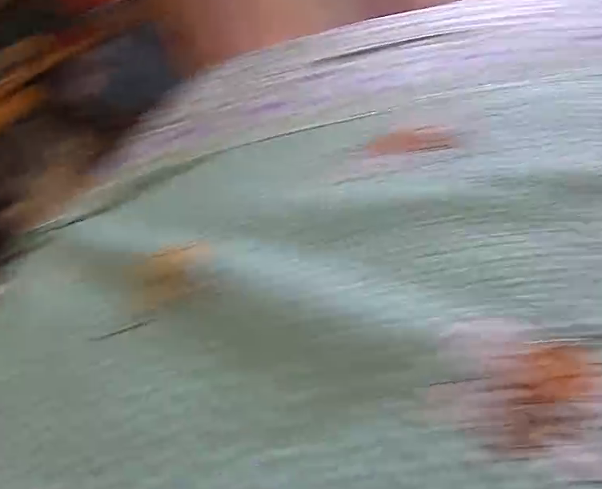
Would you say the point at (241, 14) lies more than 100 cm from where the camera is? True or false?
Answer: true
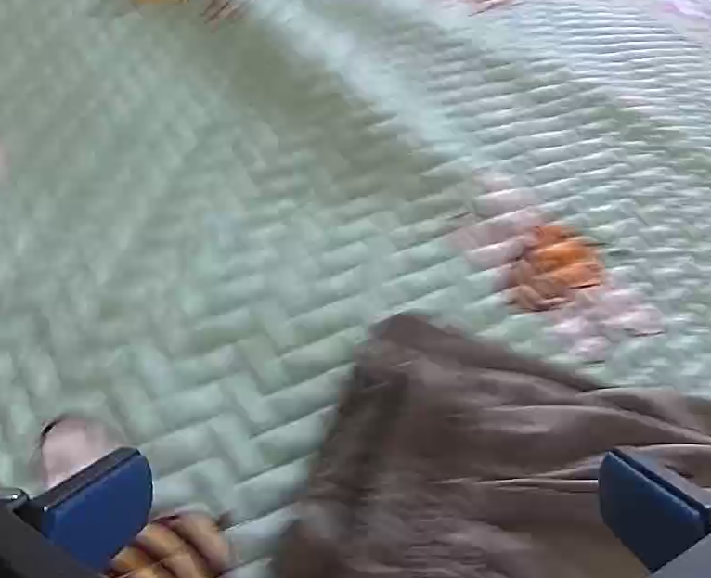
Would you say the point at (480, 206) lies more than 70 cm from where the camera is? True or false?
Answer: false
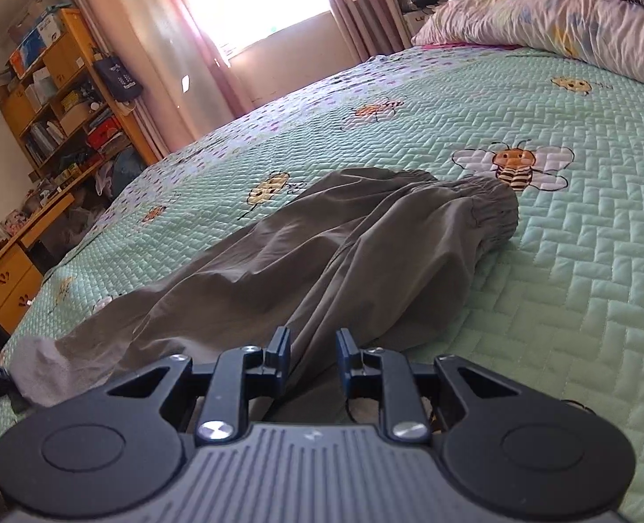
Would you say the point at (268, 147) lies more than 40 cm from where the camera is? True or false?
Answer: true
